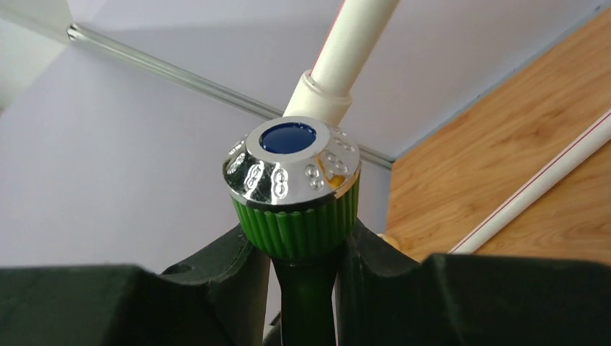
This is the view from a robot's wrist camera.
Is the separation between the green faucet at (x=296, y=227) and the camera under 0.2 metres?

Yes.

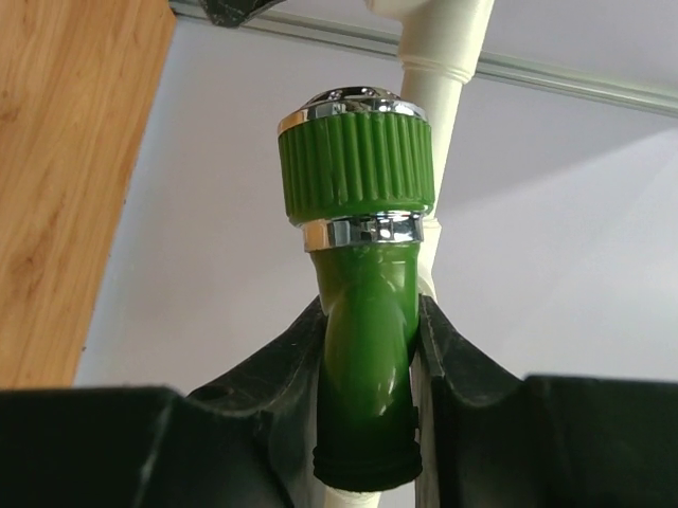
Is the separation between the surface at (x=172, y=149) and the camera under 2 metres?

Yes.

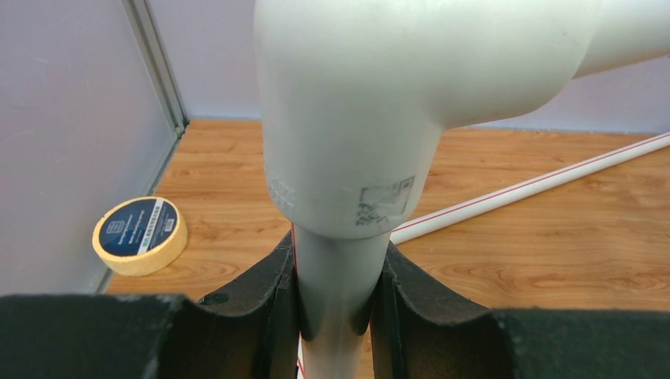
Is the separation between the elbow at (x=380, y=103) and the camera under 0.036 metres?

No.

